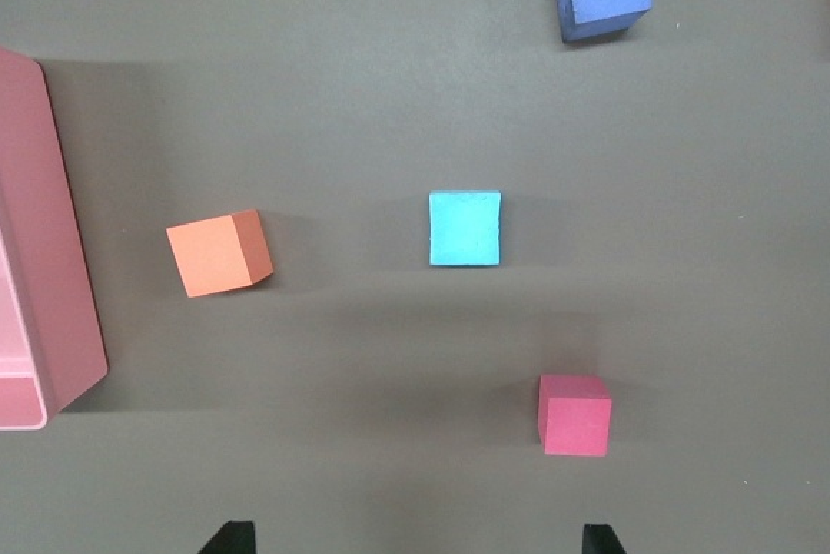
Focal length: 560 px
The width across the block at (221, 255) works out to 76 mm.
